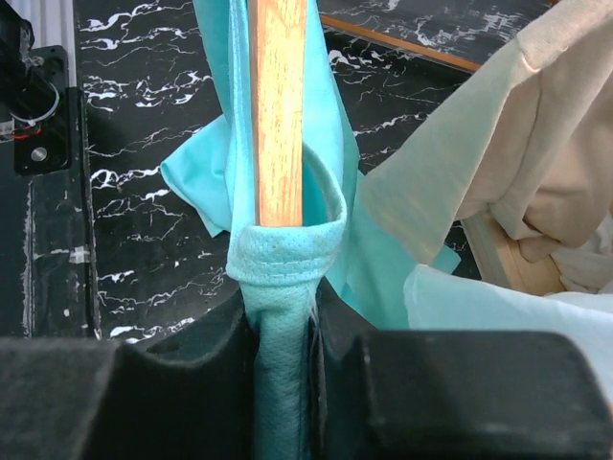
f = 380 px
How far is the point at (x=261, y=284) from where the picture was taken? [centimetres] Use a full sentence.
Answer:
From where the picture was taken, the point at (x=261, y=284) is about 10.1 centimetres away.
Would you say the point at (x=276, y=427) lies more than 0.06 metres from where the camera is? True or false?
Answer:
true
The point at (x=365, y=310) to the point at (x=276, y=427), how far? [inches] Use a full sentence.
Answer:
A straight line from the point at (x=365, y=310) to the point at (x=276, y=427) would be 13.6 inches long.
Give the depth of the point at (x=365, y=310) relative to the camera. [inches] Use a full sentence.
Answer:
Along the camera's viewing axis, the point at (x=365, y=310) is 17.1 inches out.
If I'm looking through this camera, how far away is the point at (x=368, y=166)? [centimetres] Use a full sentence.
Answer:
From where the picture was taken, the point at (x=368, y=166) is about 49.3 centimetres away.
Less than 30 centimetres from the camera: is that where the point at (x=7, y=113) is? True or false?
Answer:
false
